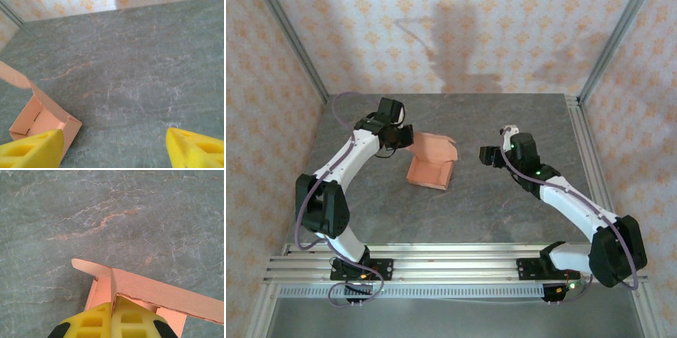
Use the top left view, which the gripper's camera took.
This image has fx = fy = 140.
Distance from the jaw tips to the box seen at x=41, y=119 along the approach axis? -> 0.190 meters
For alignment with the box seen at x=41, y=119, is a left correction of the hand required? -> Yes
